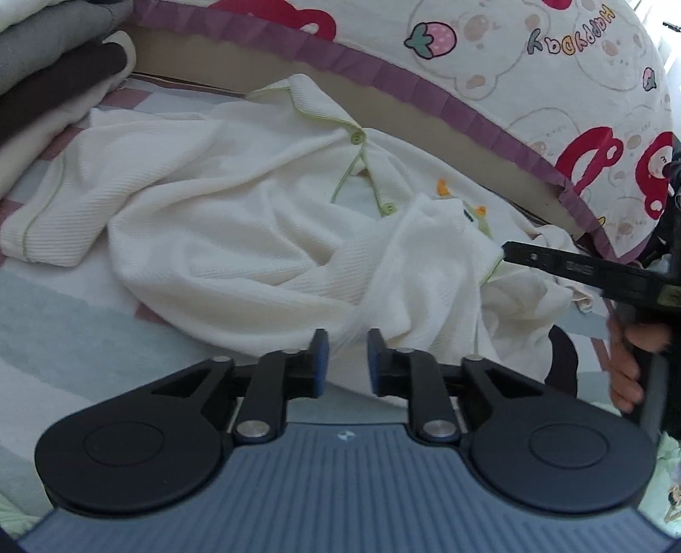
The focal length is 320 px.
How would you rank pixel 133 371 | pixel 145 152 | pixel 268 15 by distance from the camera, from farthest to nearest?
pixel 268 15 → pixel 145 152 → pixel 133 371

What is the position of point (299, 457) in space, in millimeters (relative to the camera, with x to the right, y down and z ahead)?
(-9, 36, 52)

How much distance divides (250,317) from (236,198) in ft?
0.39

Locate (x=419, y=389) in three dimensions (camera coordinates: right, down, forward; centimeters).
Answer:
(2.0, 3.2, 7.7)

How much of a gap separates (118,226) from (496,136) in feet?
1.83

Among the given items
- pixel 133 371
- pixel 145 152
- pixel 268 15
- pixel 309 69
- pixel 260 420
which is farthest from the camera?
pixel 309 69

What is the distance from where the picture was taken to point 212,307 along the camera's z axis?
164 millimetres

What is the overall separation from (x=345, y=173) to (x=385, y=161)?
52 millimetres

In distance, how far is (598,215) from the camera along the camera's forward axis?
0.61 meters

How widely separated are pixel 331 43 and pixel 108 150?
331mm

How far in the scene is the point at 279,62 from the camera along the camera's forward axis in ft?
1.25

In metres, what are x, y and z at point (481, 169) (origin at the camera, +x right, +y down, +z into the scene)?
(0.257, -0.183, 0.535)

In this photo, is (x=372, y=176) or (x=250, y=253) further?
(x=372, y=176)

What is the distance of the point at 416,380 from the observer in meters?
0.08

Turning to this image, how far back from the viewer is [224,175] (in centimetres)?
24.2

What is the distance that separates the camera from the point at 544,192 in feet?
1.88

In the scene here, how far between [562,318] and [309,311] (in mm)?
428

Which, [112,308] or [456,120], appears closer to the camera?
[112,308]

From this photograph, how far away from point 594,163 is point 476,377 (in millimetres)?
698

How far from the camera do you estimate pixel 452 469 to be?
0.05 meters

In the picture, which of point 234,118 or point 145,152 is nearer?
point 145,152

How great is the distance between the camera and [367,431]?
60 mm

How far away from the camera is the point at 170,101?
13.15 inches
